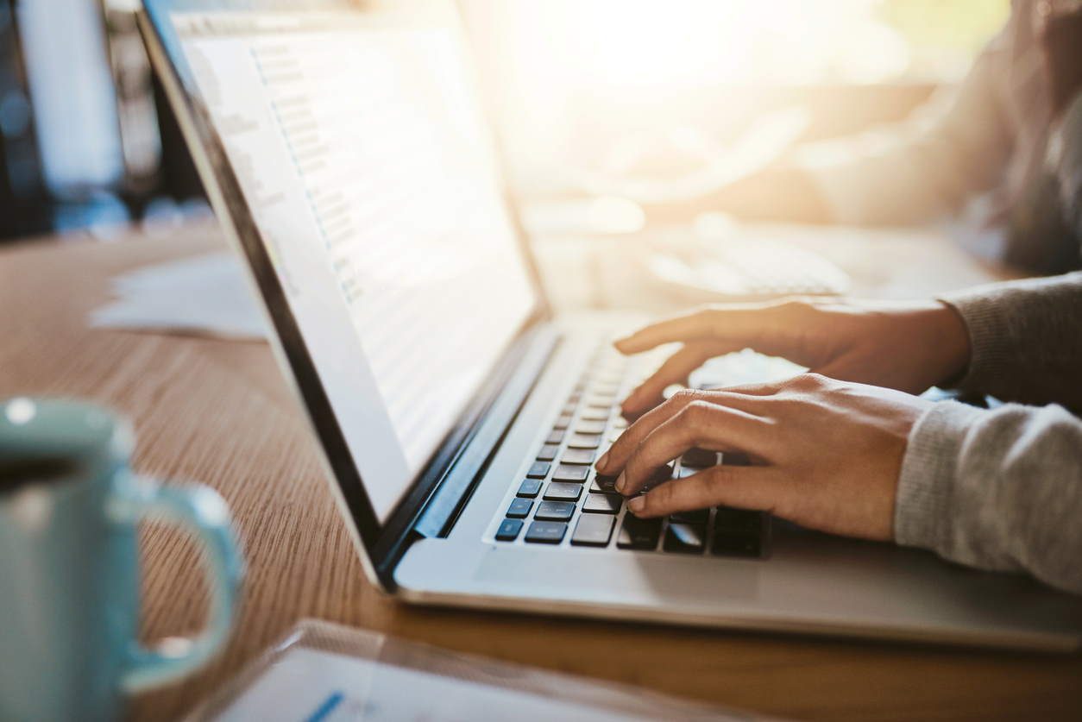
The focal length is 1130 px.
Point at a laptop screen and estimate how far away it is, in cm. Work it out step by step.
Location: (370, 216)
Endpoints: (301, 16), (443, 436)
Apparent size = √((443 − 301)² + (436 − 16)²) = 443 px
Real size ≈ 18.9 cm
Distance = focal length × real size / apparent size = 1130 × 18.9 / 443 = 48.2 cm
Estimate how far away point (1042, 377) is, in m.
0.524
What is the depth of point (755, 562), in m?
0.389
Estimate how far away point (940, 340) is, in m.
0.529
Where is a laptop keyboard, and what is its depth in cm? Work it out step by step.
Location: (594, 496)
Endpoints: (537, 450), (765, 550)
Apparent size = √((765 − 537)² + (550 − 450)²) = 249 px
Real size ≈ 9.5 cm
Distance = focal length × real size / apparent size = 1130 × 9.5 / 249 = 43.1 cm
